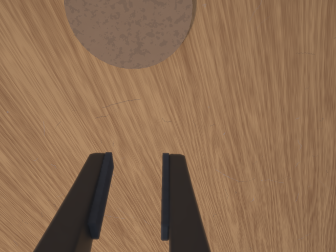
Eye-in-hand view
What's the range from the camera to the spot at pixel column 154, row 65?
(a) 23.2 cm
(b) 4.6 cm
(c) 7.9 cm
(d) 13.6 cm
a

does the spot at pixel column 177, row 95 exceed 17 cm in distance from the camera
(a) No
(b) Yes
b

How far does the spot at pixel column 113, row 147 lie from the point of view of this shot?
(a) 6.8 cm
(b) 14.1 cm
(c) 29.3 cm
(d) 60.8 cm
c

